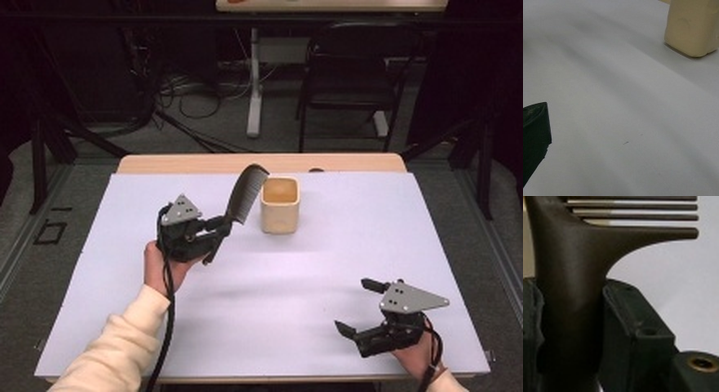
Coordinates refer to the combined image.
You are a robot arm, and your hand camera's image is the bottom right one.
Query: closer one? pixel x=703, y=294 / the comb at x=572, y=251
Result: the comb at x=572, y=251
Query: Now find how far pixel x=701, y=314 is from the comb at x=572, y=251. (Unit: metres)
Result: about 0.240 metres
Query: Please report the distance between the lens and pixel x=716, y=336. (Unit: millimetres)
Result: about 309 millimetres
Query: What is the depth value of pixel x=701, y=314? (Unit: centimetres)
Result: about 32.4 centimetres
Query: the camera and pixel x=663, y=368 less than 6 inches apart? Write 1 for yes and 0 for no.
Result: 1
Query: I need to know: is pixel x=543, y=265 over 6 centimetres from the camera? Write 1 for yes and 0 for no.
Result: 1
